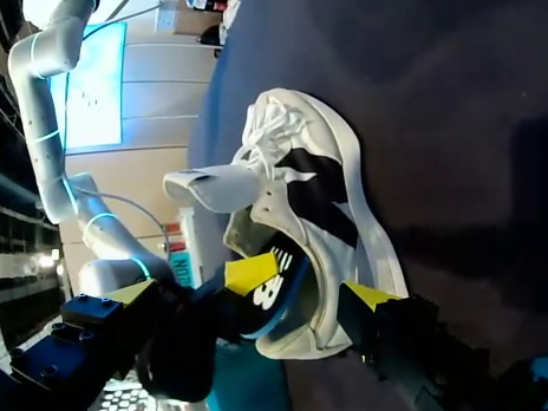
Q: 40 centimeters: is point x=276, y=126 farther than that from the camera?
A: no
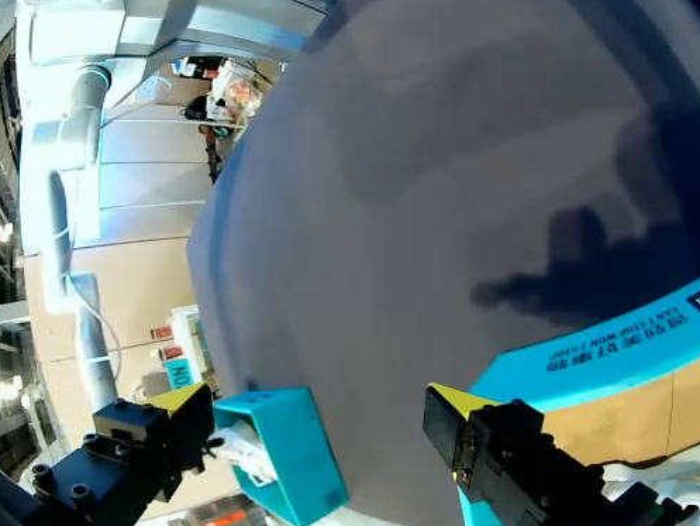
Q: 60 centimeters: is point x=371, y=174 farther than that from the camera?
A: no
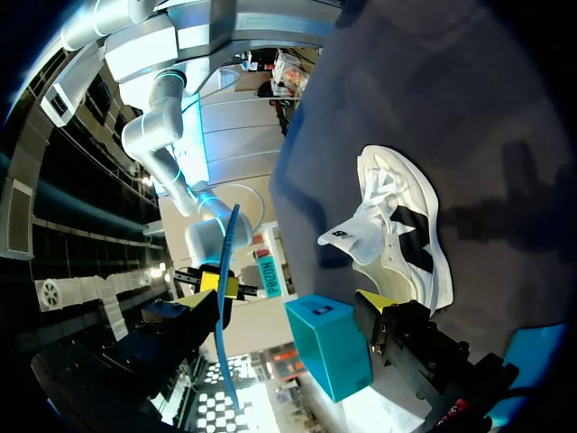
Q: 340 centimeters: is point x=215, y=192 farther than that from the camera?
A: no
